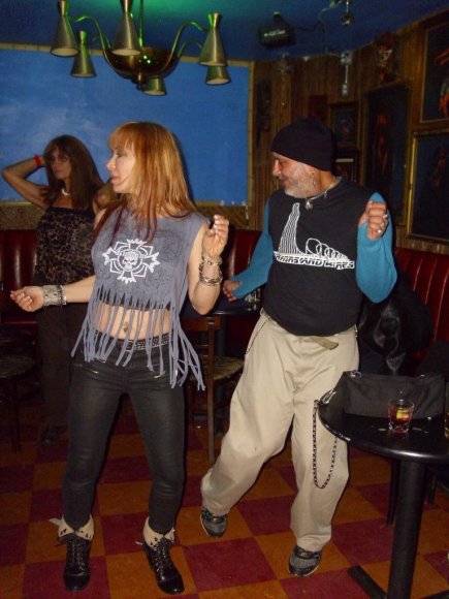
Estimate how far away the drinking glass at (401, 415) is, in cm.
172.0
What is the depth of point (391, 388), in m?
1.80
